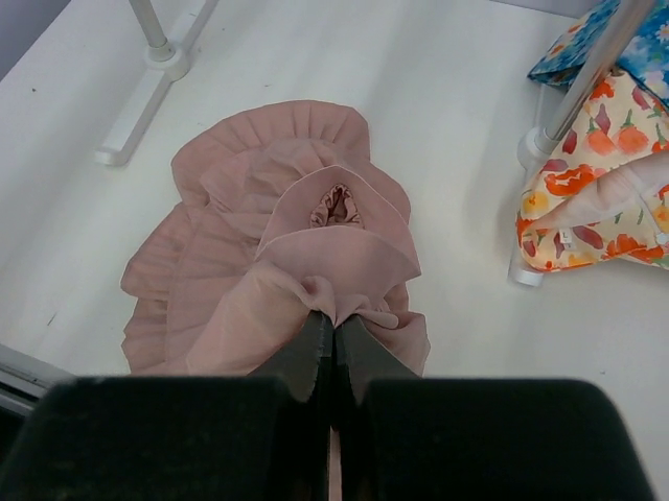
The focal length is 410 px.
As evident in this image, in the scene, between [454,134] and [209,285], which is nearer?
[209,285]

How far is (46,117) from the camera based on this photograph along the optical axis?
0.56 m

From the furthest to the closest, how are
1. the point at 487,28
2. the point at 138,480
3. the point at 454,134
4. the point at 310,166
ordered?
1. the point at 487,28
2. the point at 454,134
3. the point at 310,166
4. the point at 138,480

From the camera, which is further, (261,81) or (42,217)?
(261,81)

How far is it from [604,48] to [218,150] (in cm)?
40.7

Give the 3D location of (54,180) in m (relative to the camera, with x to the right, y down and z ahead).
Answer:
(-0.367, -0.097, 0.523)

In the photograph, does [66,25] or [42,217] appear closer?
[42,217]

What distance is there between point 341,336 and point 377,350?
0.01 m

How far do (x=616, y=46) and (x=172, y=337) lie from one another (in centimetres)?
49.1

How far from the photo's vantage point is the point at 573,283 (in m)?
0.45

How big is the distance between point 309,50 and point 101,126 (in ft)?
1.02

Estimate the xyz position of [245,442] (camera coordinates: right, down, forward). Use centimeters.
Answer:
(-0.7, 1.4, 3.1)

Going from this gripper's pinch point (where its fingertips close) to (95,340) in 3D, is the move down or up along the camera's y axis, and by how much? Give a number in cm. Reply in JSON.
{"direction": "down", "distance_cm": 7.4}

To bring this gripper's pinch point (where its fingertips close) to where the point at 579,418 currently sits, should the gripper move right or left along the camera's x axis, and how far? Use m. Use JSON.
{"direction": "right", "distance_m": 0.021}

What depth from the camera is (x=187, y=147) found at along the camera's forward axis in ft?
1.61

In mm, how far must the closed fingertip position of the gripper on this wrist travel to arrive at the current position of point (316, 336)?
45

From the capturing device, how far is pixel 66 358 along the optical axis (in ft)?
1.43

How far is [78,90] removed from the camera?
580 millimetres

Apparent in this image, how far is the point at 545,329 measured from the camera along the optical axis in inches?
17.13

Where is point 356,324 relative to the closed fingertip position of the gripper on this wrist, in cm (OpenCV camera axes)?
(0.7, 0.0, -3.4)

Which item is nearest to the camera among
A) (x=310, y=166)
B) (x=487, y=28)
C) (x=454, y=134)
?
(x=310, y=166)

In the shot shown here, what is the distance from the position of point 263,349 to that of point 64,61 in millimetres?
676

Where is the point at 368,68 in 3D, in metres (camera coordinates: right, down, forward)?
(0.043, -0.268, 0.584)

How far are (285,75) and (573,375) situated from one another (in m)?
0.52

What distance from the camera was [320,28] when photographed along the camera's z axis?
2.026 feet

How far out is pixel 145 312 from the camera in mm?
440

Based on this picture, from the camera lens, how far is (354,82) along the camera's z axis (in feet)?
1.88
